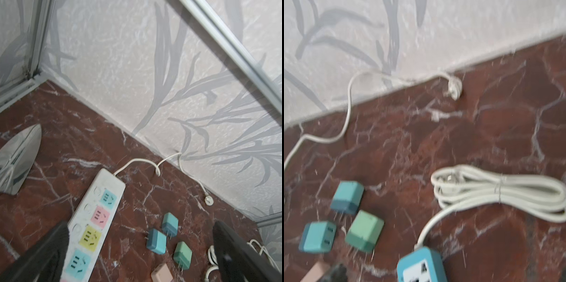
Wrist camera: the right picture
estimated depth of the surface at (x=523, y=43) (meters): 0.450
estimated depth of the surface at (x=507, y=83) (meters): 0.413
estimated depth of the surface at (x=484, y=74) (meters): 0.448
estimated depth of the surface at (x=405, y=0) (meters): 0.436
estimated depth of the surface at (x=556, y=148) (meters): 0.315
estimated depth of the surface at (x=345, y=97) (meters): 0.640
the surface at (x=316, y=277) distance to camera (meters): 0.363
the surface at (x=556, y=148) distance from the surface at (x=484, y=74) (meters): 0.198
